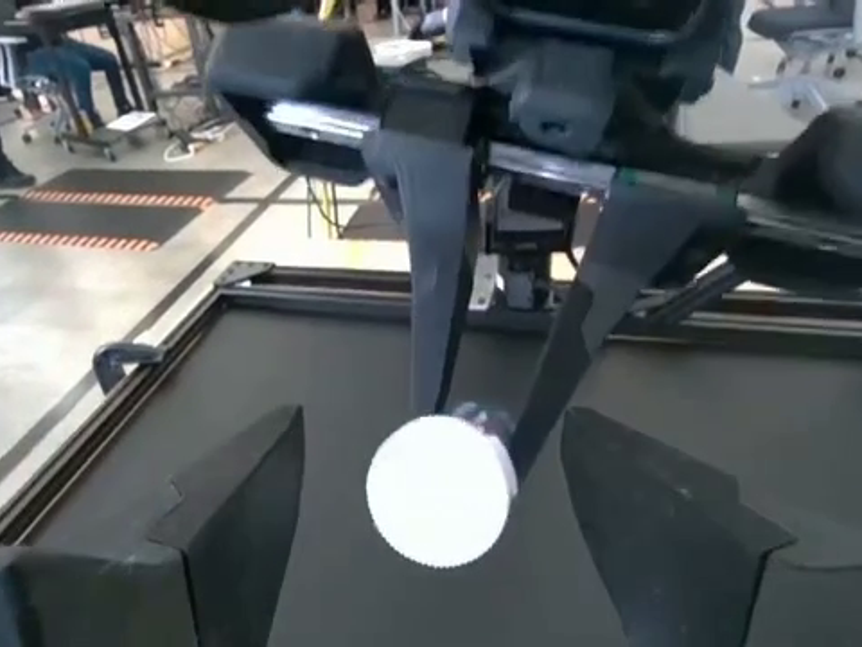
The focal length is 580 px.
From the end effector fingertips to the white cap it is 0.01 m.
